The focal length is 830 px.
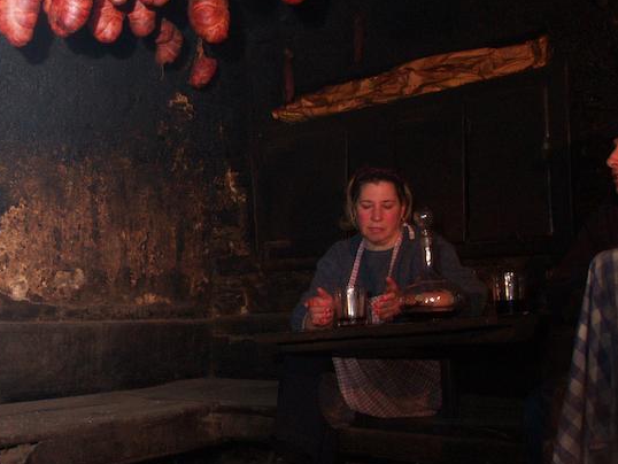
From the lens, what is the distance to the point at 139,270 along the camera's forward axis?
22.1 feet

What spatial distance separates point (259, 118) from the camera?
7273 millimetres

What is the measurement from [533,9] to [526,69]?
411 millimetres

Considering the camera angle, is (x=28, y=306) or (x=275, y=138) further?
(x=275, y=138)

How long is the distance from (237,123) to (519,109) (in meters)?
2.69

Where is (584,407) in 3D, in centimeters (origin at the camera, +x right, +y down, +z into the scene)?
(74, 47, 232)

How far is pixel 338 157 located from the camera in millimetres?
6668

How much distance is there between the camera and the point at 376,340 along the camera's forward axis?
11.1 ft

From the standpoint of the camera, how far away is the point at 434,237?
433 centimetres

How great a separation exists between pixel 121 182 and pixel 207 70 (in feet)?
3.90

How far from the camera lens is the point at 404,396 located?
3.98 m

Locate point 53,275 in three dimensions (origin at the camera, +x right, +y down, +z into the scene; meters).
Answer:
(-1.90, 0.32, 6.04)

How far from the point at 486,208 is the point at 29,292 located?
10.8 feet

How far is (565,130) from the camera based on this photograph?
5531 millimetres

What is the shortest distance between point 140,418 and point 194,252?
8.51 feet

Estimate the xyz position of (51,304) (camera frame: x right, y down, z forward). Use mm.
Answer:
(-1904, 539, 6008)

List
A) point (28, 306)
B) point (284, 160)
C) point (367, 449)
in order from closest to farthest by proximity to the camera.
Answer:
point (367, 449), point (28, 306), point (284, 160)

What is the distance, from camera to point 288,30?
23.2ft

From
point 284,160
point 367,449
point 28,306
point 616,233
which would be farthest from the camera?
point 284,160

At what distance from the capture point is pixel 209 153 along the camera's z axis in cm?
734

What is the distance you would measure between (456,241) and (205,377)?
8.37ft

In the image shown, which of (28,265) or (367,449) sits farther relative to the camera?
(28,265)

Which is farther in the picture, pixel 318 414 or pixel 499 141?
pixel 499 141
